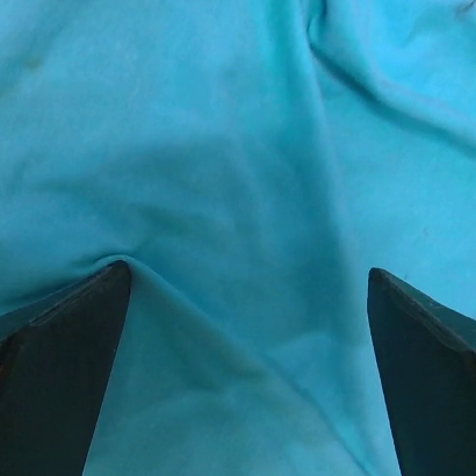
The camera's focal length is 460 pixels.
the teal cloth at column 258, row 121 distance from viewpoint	172mm
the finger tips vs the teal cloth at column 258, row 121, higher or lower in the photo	lower
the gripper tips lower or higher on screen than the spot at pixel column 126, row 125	lower
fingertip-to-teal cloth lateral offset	3mm to the right
